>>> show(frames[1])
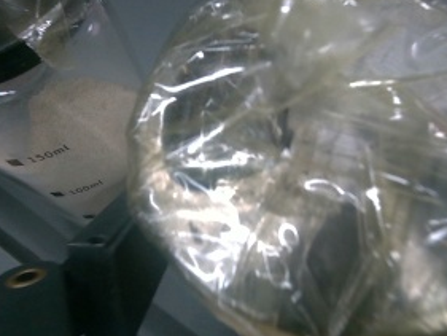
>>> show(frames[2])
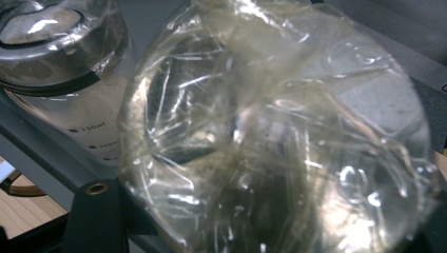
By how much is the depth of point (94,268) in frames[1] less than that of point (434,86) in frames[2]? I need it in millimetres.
1136mm

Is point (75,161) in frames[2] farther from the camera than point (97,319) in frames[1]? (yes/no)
yes

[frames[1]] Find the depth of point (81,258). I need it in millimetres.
73mm

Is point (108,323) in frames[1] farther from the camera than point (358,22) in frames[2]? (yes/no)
no

